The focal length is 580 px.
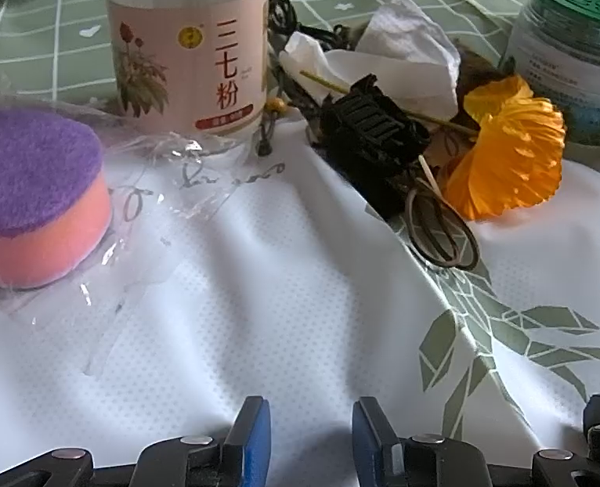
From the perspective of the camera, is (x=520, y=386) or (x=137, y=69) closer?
(x=520, y=386)

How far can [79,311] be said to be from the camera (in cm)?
18.7

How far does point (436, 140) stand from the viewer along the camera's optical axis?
250 millimetres

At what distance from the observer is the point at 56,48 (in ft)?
1.13

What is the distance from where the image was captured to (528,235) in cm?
22.4

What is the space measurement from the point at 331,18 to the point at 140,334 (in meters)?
0.29

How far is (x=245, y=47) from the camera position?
0.800 feet

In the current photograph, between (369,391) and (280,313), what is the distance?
41mm

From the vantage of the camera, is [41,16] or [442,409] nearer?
[442,409]

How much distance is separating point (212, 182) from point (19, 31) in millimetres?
237

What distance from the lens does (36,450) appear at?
0.14m

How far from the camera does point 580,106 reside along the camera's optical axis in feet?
0.84

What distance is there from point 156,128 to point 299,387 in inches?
5.67

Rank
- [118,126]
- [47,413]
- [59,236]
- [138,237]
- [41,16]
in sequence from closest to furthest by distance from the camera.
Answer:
1. [47,413]
2. [59,236]
3. [138,237]
4. [118,126]
5. [41,16]

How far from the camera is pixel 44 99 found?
0.965 feet

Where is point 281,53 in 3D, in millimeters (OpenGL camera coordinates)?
(-10, 105, -312)

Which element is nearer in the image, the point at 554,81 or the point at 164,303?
the point at 164,303

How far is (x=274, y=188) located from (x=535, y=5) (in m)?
0.16

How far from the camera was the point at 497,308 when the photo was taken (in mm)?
201

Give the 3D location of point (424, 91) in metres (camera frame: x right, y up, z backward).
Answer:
(0.056, 0.070, -0.257)

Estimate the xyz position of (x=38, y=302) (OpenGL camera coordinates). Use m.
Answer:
(-0.090, -0.020, -0.188)

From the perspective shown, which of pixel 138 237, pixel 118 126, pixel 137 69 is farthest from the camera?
pixel 118 126
